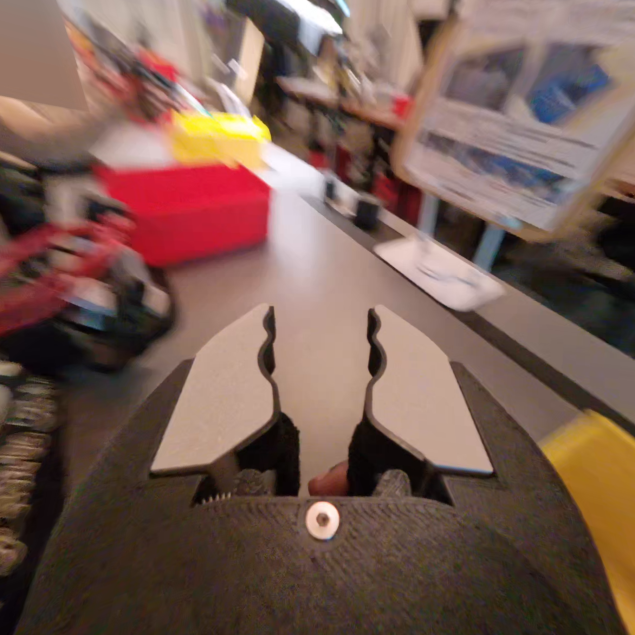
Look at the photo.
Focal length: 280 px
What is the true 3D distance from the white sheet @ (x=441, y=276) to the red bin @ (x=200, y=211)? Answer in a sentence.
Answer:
In the real scene, the white sheet @ (x=441, y=276) and the red bin @ (x=200, y=211) are separated by 47.7cm, point to point.
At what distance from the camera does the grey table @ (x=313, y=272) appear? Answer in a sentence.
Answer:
The depth of the grey table @ (x=313, y=272) is 56.3cm.
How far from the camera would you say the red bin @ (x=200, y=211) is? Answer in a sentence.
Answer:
The z-distance from the camera to the red bin @ (x=200, y=211) is 50.9cm.
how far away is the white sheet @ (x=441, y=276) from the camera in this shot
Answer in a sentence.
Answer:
From the viewpoint of this photo, the white sheet @ (x=441, y=276) is 57.7cm away.
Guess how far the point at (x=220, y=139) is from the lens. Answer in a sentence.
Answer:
The point at (x=220, y=139) lies at roughly 89.0cm from the camera.
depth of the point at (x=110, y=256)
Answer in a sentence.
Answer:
The point at (x=110, y=256) appears at a camera distance of 25.4cm.
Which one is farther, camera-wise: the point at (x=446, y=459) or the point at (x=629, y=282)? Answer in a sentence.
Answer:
Comparing the point at (x=446, y=459) with the point at (x=629, y=282), the object at greater depth is the point at (x=629, y=282).
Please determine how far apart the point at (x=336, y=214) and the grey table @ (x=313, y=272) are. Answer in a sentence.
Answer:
A string stretched from the point at (x=336, y=214) to the grey table @ (x=313, y=272) would measure 28.1cm.
